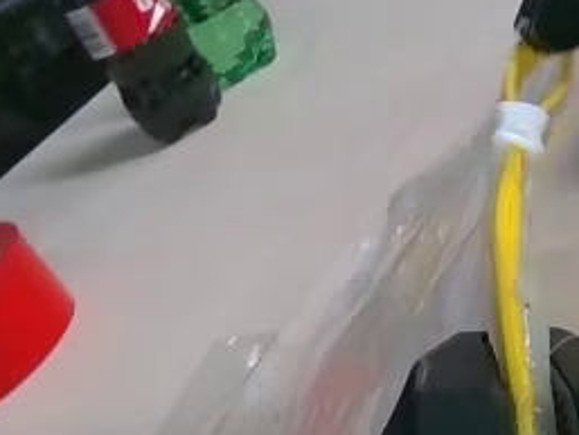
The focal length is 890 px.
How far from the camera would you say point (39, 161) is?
68.8 centimetres

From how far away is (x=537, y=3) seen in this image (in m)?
0.111

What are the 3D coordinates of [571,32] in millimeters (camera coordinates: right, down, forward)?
(36, -24, 110)

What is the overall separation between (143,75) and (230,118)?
2.21 inches

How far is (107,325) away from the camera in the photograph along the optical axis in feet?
1.328

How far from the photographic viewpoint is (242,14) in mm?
594

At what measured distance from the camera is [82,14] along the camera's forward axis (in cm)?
52.6

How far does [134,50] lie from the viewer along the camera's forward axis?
0.537m

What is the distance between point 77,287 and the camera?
45.6 centimetres

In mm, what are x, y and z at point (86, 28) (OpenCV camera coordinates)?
(-112, -106, 529)

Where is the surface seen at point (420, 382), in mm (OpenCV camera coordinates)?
(12, 15, 80)

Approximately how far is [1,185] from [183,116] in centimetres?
19.1

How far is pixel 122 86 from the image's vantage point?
0.550m

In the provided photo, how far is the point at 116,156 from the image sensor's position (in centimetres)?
60.0
